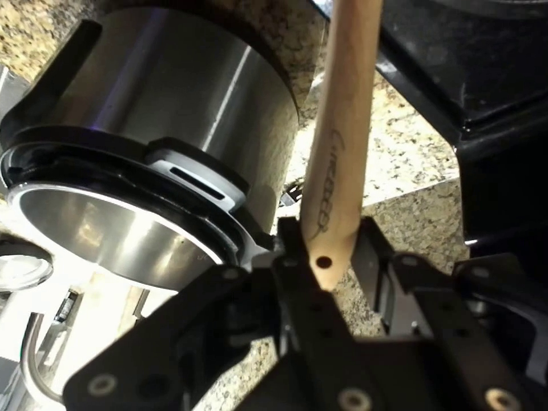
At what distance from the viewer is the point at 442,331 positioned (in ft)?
0.301

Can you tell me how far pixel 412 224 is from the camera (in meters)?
0.518

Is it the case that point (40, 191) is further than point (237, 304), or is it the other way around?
point (40, 191)

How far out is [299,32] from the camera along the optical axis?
1.264 ft

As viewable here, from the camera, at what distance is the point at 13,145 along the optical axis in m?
0.298

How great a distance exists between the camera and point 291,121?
0.404 meters

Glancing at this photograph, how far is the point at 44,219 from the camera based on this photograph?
378 millimetres

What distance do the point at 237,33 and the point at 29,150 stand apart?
0.193 metres

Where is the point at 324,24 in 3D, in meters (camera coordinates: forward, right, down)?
(0.373, 0.044, -0.160)

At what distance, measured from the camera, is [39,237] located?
1.294ft

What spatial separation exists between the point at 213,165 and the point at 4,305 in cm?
141.6

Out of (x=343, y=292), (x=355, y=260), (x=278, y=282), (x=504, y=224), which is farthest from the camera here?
(x=343, y=292)

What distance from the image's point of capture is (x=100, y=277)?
1194 millimetres

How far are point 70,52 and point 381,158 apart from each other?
13.69 inches

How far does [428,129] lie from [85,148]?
34.2 centimetres

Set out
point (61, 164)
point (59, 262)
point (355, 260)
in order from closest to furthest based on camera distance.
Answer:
point (355, 260), point (61, 164), point (59, 262)

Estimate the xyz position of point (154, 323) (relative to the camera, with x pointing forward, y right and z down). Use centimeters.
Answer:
(9.7, -2.8, 2.8)

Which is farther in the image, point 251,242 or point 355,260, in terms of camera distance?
point 251,242

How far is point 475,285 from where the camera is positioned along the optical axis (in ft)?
0.397

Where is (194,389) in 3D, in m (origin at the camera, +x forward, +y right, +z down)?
(0.103, -0.020, 0.046)

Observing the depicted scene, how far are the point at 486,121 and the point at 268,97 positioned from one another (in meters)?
0.180

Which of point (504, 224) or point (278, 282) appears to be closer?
point (278, 282)

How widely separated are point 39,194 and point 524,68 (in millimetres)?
387
